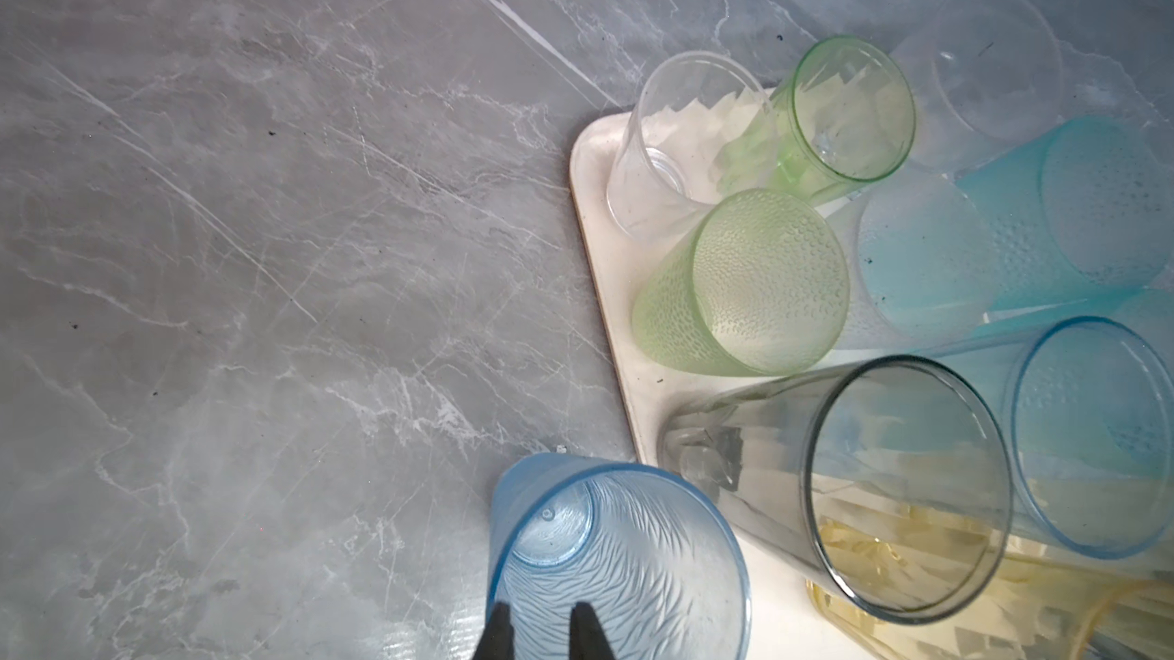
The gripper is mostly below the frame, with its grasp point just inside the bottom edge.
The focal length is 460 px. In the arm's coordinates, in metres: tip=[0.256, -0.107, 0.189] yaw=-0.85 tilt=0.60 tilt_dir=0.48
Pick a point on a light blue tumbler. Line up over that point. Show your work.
Light blue tumbler: at (607, 534)
Going straight down, the gripper lands at: (490, 500)
Gap right in the picture ≈ 0.063 m
Gap up in the picture ≈ -0.017 m
Picture right, in the arm's axes = (cos(yaw), sin(yaw)) = (cos(-0.85), sin(-0.85)) = (0.660, -0.751)
Picture up, in the arm's axes = (-sin(yaw), cos(yaw)) = (0.751, 0.660)
Move = gap right · picture right + gap up · picture up = 0.063 · (0.660, -0.751) + (-0.017) · (0.751, 0.660) = (0.029, -0.059) m
New position = tip + move = (0.256, -0.107) + (0.029, -0.059) = (0.285, -0.166) m
Length of the move = √(0.029² + (-0.059)²) = 0.066 m
Already lined up (within 0.02 m)? 0.066 ≥ 0.02, so no
